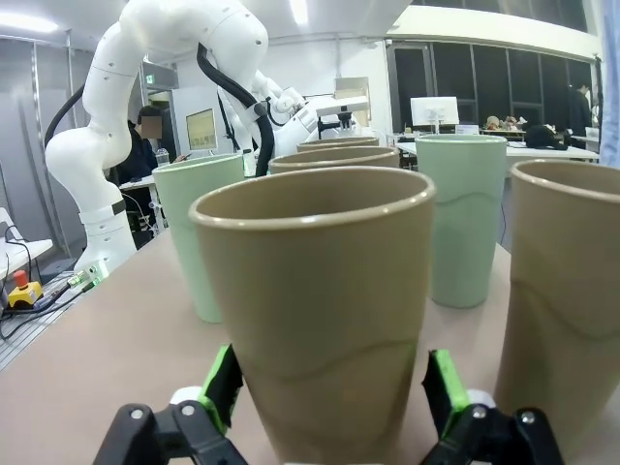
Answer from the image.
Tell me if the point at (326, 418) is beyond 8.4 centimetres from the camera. Yes.
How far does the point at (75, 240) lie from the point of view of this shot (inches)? Approx. 128.1 inches.
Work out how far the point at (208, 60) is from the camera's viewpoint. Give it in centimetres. Approx. 60.2 centimetres.
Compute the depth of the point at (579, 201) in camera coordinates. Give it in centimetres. Approx. 8.6 centimetres.
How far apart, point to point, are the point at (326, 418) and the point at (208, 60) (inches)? Approx. 26.8 inches.
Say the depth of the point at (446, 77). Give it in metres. Approx. 5.303 metres.
